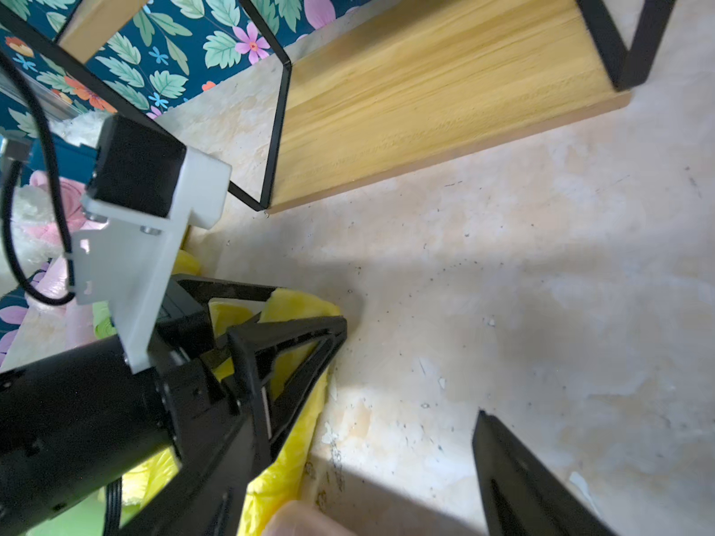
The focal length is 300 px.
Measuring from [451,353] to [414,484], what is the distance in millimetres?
69

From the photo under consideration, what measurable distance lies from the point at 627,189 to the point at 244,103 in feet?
1.433

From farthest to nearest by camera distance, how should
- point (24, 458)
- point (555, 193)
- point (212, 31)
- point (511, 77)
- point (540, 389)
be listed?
point (212, 31) > point (511, 77) > point (555, 193) > point (540, 389) > point (24, 458)

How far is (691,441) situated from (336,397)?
6.76 inches

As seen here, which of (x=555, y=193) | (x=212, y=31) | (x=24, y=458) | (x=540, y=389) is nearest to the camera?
(x=24, y=458)

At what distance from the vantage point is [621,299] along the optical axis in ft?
0.502

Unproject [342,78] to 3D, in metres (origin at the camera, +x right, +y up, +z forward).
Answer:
(-0.015, 0.182, 0.304)

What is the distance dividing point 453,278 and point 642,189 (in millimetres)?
108

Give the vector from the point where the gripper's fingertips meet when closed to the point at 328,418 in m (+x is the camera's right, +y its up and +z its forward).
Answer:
(-0.019, -0.045, 0.106)

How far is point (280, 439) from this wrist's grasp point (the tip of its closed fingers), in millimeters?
77

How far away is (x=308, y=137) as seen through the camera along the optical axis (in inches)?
11.86

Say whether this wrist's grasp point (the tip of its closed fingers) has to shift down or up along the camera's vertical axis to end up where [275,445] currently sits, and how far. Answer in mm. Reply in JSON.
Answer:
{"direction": "down", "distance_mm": 34}

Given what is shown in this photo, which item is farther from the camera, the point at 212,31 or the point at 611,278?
the point at 212,31

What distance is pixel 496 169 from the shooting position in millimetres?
206

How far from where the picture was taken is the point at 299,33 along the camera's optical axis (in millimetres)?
438

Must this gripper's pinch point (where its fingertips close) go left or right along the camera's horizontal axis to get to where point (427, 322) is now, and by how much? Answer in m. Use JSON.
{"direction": "right", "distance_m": 0.046}

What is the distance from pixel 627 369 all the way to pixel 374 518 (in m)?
0.148

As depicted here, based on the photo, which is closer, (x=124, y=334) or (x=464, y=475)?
(x=124, y=334)

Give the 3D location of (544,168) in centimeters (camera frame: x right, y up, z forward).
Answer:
(11.9, 6.0, 19.2)

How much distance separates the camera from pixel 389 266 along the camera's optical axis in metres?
0.220

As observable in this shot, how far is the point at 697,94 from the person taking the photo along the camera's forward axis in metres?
0.166

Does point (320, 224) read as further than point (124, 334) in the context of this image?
Yes

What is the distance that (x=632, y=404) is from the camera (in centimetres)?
13.9

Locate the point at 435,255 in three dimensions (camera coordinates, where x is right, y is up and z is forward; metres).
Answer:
(0.054, 0.008, 0.206)

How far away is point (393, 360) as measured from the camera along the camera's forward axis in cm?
19.5

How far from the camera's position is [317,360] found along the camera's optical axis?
0.179 meters

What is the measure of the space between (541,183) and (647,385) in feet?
0.371
